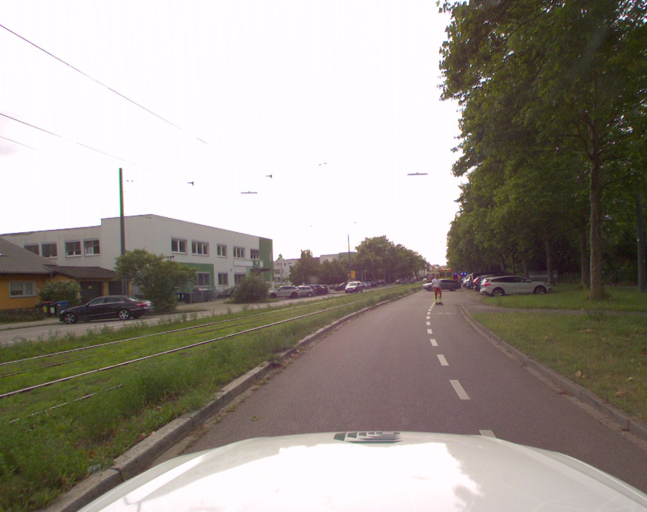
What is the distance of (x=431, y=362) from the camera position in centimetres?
698

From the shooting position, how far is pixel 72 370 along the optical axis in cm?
816

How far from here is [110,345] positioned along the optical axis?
38.8 feet

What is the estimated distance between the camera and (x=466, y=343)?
8.73 m

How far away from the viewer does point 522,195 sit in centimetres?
2429

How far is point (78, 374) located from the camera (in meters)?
7.91

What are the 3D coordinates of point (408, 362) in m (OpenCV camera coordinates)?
(1.57, 1.90, 7.14)

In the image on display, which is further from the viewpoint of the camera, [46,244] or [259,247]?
[259,247]

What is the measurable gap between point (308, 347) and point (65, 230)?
155ft

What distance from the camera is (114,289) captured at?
39505mm

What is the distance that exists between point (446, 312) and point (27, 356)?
14.1 m

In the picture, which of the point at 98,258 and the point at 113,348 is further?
the point at 98,258

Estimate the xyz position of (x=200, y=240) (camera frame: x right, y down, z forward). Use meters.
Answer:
(-14.84, -1.76, 51.93)

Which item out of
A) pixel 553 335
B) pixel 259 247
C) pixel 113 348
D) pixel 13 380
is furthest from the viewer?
pixel 259 247

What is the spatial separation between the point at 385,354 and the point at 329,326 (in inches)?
181

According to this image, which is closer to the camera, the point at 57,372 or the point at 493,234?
the point at 57,372

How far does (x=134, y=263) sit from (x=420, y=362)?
26485mm

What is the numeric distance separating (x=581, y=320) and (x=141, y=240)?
42.8 metres

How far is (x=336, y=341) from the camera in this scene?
997cm

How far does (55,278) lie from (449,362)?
3774 cm

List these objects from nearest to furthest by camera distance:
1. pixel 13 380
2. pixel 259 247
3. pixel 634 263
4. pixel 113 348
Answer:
pixel 13 380
pixel 113 348
pixel 634 263
pixel 259 247

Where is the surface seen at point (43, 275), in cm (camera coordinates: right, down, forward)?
(-2234, 166, 3514)

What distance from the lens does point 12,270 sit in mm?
33208
